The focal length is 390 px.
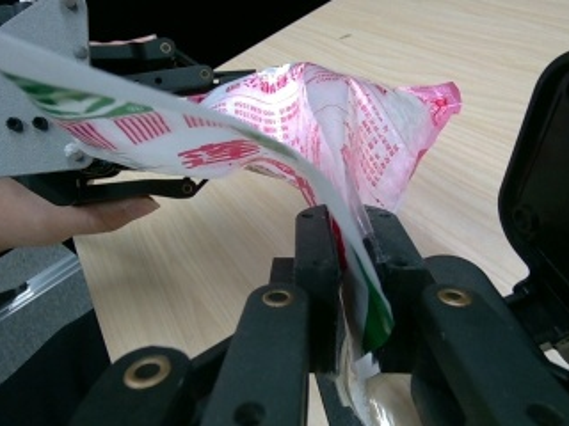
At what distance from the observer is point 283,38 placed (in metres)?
0.526

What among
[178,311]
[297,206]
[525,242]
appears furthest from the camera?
[297,206]

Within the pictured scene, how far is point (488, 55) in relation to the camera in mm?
363

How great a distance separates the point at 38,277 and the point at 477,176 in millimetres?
1454

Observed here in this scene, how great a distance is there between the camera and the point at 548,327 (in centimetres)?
12.2

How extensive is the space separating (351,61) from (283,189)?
19.8 cm

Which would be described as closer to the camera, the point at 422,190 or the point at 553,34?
the point at 422,190

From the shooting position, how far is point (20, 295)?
1300 millimetres

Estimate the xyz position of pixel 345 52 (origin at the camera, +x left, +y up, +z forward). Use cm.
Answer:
(-7.2, 18.9, 44.9)

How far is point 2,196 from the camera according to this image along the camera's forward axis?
21.4 cm

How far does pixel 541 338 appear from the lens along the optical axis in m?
0.122

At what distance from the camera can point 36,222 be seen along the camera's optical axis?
0.706 ft

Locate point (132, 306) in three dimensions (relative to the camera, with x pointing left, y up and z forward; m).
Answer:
(0.114, -0.071, 0.299)

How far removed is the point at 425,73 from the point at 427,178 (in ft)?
0.479

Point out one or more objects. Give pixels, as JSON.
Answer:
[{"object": "bag", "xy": [351, 125]}]

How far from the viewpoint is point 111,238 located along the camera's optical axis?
0.360 m

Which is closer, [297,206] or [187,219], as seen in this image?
[297,206]

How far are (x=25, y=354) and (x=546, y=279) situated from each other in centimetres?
136.4
